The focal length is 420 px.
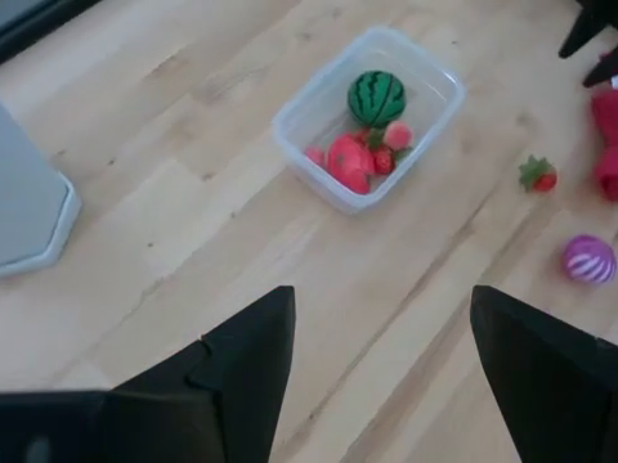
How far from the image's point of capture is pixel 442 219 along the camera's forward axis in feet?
1.445

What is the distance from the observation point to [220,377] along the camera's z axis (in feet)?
0.209

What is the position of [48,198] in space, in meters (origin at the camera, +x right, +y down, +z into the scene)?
(-0.224, -0.028, 0.381)

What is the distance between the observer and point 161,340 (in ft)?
1.308

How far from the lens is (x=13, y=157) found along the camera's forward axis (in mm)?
327

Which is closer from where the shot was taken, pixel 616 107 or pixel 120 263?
pixel 120 263

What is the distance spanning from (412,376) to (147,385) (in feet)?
1.221

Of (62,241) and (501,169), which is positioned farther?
(501,169)

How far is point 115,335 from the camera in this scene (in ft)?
1.310

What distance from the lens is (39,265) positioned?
40.7 centimetres

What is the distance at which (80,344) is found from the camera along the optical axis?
397 mm

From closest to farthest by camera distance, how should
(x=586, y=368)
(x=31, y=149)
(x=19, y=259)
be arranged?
(x=586, y=368) → (x=31, y=149) → (x=19, y=259)

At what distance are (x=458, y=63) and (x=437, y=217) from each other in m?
0.208

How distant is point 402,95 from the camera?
16.71 inches

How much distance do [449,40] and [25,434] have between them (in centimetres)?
57.6

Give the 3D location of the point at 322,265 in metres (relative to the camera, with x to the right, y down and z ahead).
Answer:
(0.015, 0.034, 0.422)

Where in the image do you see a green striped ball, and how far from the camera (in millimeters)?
(375, 98), 416 millimeters

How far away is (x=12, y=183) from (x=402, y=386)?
361 mm
